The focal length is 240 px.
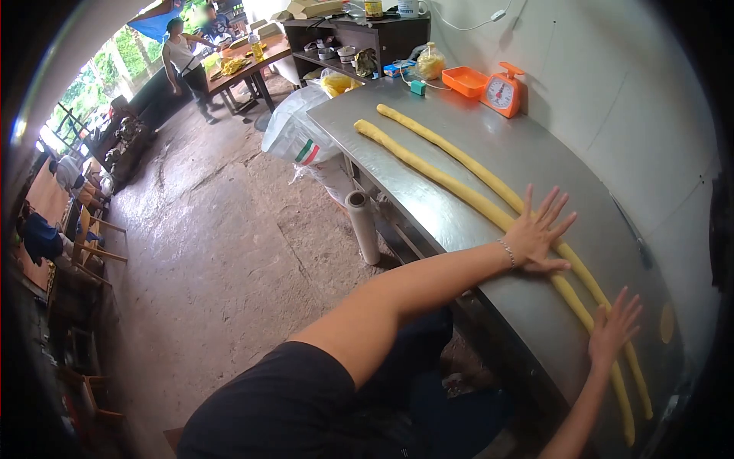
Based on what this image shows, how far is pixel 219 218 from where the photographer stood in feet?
4.84

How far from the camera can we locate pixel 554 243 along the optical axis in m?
0.38

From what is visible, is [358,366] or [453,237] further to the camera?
[453,237]

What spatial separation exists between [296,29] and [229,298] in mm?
1782

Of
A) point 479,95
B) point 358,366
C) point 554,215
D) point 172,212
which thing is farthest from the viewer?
point 172,212

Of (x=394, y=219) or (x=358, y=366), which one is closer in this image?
(x=358, y=366)

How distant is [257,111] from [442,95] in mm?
2320

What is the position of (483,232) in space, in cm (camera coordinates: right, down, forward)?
(23.1, 0.5, 42.8)

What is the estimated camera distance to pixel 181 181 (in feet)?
6.02

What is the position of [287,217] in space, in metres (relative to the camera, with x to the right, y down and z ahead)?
(-0.510, -0.082, 1.428)

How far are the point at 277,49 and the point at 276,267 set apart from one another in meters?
3.28

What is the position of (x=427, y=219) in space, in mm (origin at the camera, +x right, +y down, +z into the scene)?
(120, -22, 463)

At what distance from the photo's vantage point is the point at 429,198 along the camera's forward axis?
1.575 feet

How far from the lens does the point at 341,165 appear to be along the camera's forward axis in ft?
3.21

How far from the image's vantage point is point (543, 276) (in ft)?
1.18

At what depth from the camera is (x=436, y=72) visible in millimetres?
670

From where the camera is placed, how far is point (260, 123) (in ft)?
6.57

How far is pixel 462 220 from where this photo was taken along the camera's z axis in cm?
44.7

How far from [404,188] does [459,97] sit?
0.45m

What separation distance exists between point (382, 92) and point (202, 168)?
209.5 centimetres

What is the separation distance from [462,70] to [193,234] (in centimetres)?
194.2

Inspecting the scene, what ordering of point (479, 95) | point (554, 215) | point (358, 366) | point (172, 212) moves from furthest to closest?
point (172, 212) > point (479, 95) > point (554, 215) > point (358, 366)
